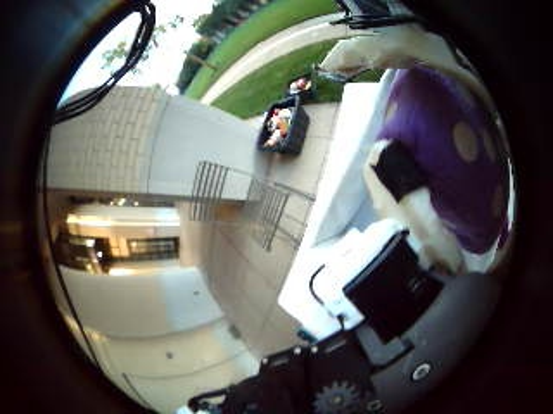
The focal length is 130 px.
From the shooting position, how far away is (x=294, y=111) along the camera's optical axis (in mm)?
961

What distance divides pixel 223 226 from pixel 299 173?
5.589 ft

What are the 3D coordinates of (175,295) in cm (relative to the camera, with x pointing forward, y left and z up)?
(239.9, 258.1, -239.5)

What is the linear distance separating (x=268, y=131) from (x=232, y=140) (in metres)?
0.408

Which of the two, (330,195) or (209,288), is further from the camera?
(209,288)

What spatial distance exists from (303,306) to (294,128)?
1.215 metres

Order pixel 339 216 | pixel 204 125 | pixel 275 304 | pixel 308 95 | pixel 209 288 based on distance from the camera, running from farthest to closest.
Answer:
pixel 209 288 > pixel 275 304 > pixel 308 95 > pixel 204 125 > pixel 339 216

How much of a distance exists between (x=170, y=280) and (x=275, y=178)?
13.671ft

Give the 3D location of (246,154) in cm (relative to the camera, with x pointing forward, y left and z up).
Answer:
(126.6, 28.9, 50.2)

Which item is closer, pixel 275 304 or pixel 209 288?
pixel 275 304

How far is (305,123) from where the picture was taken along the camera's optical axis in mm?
1133

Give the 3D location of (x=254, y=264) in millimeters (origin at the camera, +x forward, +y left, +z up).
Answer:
(1645, 265, -813)

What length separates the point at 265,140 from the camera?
4.243 ft

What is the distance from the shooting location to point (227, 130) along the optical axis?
106.7cm

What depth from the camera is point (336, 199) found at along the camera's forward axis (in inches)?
5.89

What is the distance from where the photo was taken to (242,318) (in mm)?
1849

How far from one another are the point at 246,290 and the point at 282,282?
2.730 ft

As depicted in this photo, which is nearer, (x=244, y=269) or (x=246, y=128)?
(x=246, y=128)

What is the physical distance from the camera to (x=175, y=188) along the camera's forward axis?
2.923 feet

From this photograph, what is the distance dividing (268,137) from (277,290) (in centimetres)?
173.6

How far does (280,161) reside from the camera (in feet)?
4.634

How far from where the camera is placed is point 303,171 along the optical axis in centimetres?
121.8

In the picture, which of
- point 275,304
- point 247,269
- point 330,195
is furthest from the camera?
point 247,269
